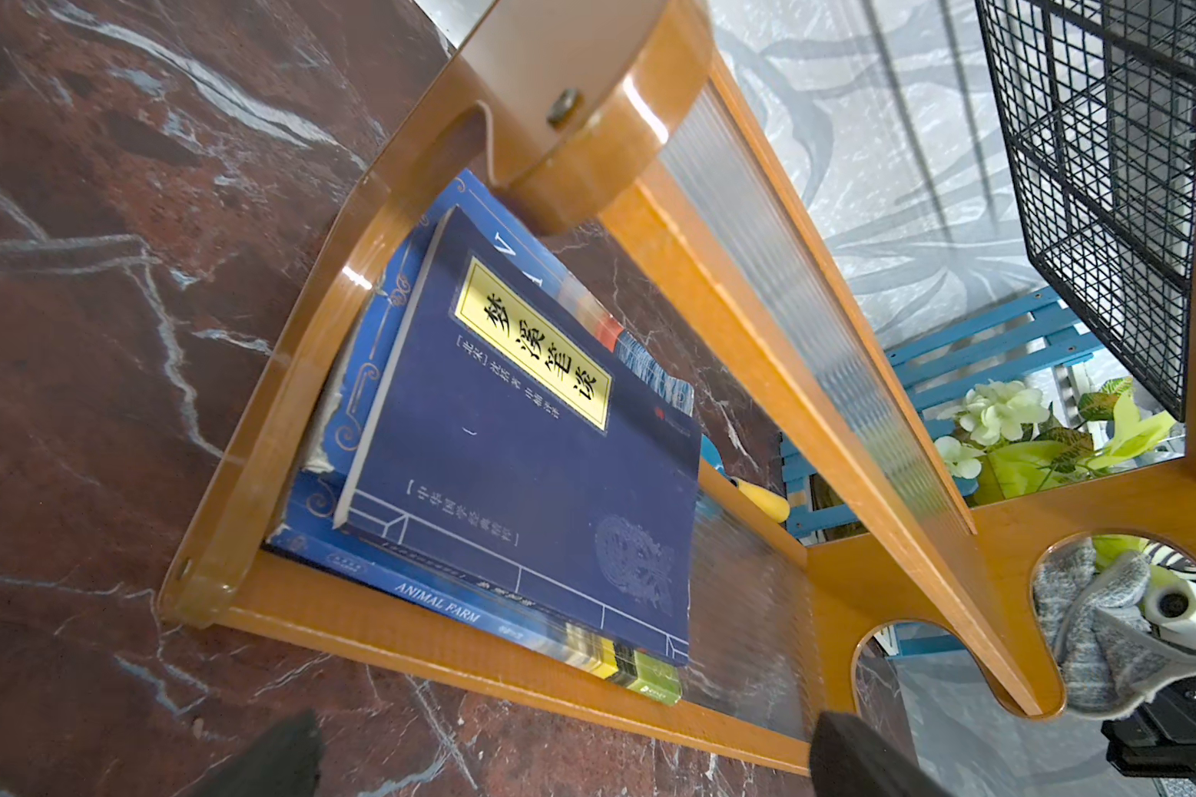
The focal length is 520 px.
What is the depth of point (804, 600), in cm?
47.8
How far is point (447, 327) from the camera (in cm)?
19.2
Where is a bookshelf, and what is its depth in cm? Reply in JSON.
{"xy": [601, 136], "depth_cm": 7.1}
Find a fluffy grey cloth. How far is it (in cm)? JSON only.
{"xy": [1118, 664], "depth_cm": 37.4}
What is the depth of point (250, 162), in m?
0.213
